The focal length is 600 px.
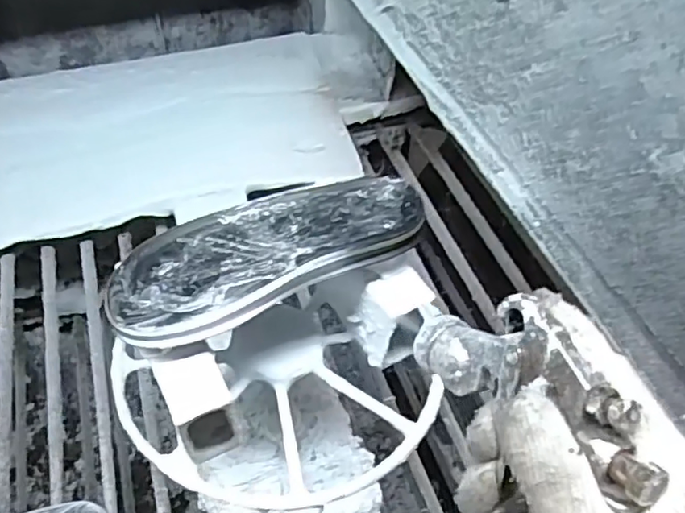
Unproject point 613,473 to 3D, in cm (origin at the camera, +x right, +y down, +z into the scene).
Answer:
(10.3, 8.4, 23.3)

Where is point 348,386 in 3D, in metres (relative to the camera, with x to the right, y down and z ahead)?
(0.003, 0.109, 0.486)

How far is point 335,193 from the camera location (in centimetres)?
45.6

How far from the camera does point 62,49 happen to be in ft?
5.372

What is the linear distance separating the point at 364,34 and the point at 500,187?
57.6 centimetres

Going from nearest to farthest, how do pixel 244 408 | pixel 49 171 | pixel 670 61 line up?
pixel 670 61, pixel 244 408, pixel 49 171

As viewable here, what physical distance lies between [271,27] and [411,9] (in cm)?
81.7

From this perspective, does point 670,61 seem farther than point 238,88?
No

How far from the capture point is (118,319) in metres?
0.370

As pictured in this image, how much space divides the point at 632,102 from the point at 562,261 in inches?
7.78

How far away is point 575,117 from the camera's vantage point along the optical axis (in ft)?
2.386

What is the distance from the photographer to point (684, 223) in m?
0.607

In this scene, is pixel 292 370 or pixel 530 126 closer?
pixel 292 370

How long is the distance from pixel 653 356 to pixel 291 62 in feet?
2.876

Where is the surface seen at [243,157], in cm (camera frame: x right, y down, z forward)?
(-18.7, -17.6, 111.2)

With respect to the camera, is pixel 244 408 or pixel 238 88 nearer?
pixel 244 408

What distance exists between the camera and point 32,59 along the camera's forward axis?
63.84 inches

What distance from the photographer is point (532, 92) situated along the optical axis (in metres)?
0.793

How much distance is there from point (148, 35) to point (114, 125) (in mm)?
621

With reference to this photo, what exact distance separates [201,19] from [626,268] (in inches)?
55.20

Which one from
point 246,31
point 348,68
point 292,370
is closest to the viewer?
point 292,370

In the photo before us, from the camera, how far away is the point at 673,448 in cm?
23.9

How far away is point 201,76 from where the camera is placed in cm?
121.6
